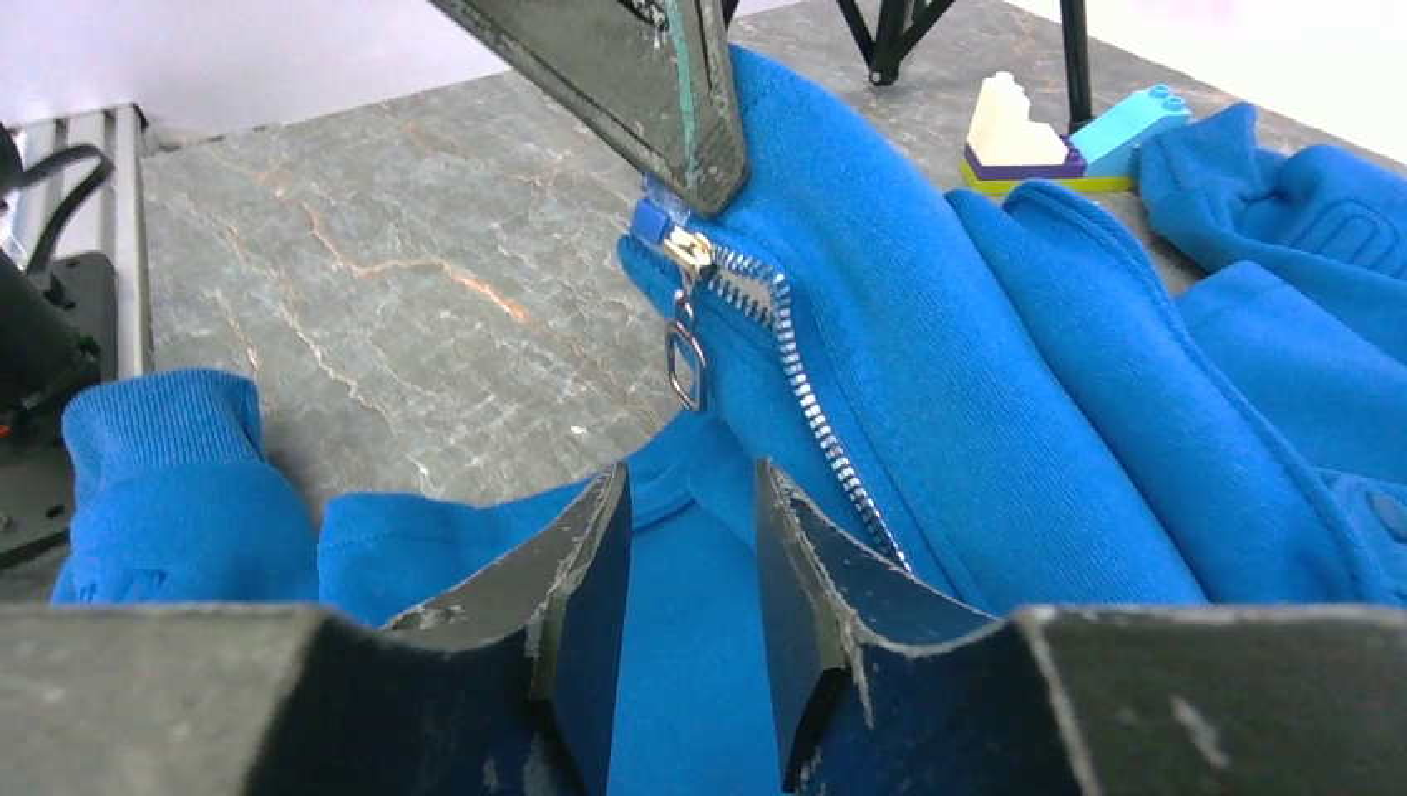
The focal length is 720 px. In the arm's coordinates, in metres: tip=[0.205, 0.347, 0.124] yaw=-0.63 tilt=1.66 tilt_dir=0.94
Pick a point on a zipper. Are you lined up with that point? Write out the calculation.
Zipper: at (745, 281)
Spot straight below the gripper: (691, 685)
Offset right in the image ≈ 0.010 m
Offset up in the image ≈ 0.023 m
Image right, in the arm's axes = (cos(yaw), sin(yaw)) = (cos(-0.63), sin(-0.63)) = (0.808, -0.589)
Image up, in the arm's axes = (-sin(yaw), cos(yaw)) = (0.589, 0.808)
Move = offset right * image right + offset up * image up = 0.010 * (0.808, -0.589) + 0.023 * (0.589, 0.808) = (0.022, 0.013) m
New position = tip + move = (0.205, 0.347) + (0.022, 0.013) = (0.227, 0.360) m
Distance to move = sqrt(0.022^2 + 0.013^2) = 0.026 m
Lined up (within 0.02 m)? 0.026 >= 0.02, so no
